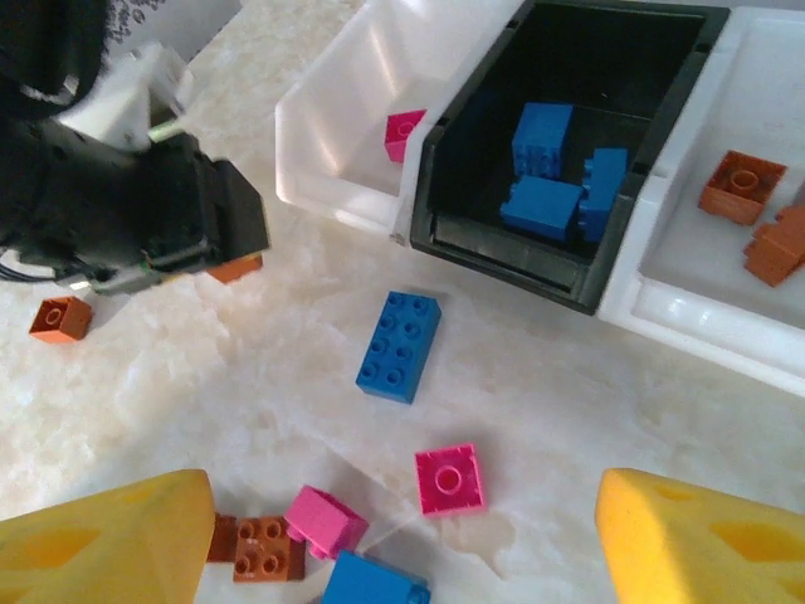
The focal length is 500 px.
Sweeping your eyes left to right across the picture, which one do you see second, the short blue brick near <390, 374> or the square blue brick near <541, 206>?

The square blue brick

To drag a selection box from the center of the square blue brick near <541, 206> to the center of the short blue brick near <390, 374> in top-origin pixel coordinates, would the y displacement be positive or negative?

Positive

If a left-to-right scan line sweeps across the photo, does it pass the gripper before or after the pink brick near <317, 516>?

After

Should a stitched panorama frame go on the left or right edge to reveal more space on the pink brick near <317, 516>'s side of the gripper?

Left

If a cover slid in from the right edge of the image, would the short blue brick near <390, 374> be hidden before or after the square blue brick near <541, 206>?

After

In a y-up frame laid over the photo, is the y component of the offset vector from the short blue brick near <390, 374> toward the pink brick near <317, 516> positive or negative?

Negative

